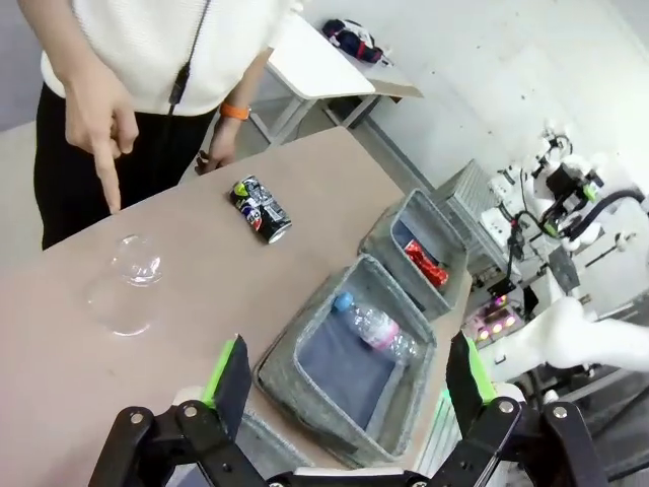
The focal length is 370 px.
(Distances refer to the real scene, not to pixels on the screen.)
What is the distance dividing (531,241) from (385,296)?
2000 millimetres

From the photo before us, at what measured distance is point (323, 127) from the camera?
2745mm

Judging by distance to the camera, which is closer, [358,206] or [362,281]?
[362,281]

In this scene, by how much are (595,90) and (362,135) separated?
2287 millimetres

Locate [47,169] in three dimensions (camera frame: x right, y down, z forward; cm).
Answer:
(-49.2, -14.1, 49.7)

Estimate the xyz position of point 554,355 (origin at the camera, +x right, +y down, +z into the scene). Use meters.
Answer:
(0.511, 0.238, 0.706)

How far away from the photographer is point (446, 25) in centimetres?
285.0

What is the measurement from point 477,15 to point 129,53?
11.028 feet

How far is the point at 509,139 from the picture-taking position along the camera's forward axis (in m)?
3.040

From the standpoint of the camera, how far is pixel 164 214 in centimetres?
50.0

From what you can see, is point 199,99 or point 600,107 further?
point 600,107

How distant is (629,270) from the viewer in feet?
9.060

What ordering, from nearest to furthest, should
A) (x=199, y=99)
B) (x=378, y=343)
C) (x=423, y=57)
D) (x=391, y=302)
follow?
(x=199, y=99) < (x=378, y=343) < (x=391, y=302) < (x=423, y=57)

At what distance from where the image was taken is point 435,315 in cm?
72.6

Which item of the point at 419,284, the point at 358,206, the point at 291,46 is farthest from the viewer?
the point at 291,46

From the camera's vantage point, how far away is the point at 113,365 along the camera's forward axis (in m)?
0.350

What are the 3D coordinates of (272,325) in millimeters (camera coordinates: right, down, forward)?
(-82, 108, 521)

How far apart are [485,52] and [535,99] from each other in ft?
2.057

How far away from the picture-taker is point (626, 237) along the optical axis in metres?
2.268

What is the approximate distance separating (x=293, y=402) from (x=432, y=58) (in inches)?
136.73

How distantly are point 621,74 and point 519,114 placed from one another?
1.087 metres

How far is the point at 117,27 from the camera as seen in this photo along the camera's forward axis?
0.326 metres

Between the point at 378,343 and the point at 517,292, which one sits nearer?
the point at 378,343
